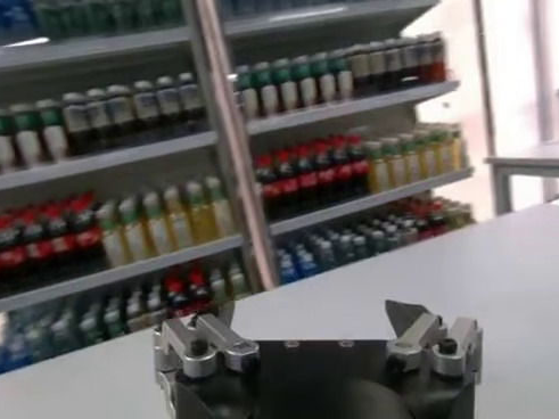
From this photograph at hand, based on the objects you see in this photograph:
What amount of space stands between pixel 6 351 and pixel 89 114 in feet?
2.566

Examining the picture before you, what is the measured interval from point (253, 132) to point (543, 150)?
38.99 inches

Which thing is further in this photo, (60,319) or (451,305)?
(60,319)

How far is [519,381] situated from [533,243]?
1.097 ft

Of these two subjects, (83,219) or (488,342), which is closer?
(488,342)

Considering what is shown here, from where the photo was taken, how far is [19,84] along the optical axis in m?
1.342

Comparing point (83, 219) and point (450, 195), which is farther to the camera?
point (450, 195)

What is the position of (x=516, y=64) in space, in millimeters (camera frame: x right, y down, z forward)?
(1388, -849, 2161)

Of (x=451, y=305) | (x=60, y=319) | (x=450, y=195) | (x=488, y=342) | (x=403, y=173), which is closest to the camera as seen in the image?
(x=488, y=342)

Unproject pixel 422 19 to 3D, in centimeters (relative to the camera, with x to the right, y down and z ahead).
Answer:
(72.6, -95.6, 188.2)

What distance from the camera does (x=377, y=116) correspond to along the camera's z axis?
174.5 centimetres

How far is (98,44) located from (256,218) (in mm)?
715

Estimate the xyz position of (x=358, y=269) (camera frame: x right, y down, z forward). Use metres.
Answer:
(0.131, 0.099, 0.621)

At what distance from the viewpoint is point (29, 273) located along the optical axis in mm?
1166

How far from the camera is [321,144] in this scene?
1379 millimetres

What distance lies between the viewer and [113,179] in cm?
145.1

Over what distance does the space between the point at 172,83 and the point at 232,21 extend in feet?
0.957

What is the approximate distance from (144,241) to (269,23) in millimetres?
848

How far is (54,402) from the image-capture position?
17.18 inches

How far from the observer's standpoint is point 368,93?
1.419 metres

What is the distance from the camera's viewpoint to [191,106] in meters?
1.248

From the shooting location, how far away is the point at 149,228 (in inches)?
48.54

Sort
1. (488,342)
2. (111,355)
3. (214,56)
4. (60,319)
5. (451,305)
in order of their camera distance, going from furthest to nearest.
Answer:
(60,319) → (214,56) → (111,355) → (451,305) → (488,342)
